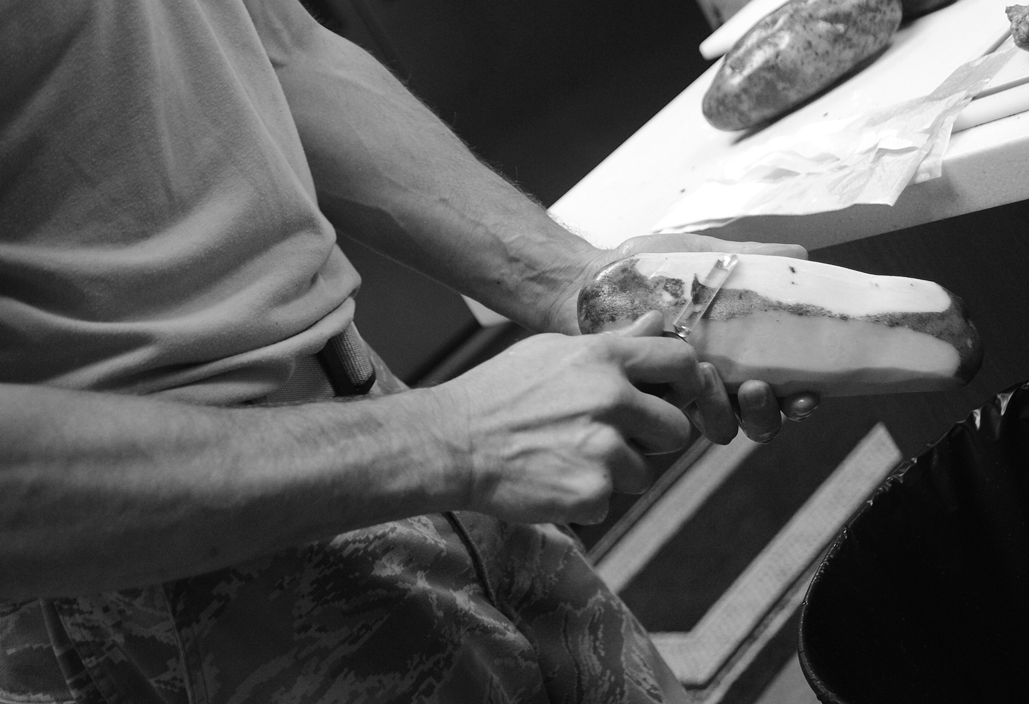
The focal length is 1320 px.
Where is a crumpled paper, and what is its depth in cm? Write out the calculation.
Position in the image: (836, 160)
Edge pixels: (654, 231), (1012, 55)
Apparent size = sqrt((1012 - 654)**2 + (231 - 55)**2) = 399 px
Physical size ~ 25.0 cm
Depth = focal length * physical size / apparent size = 1320 * 25.0 / 399 = 82.7 cm
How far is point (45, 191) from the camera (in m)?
0.608
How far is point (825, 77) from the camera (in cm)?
94.0
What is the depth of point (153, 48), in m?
0.638
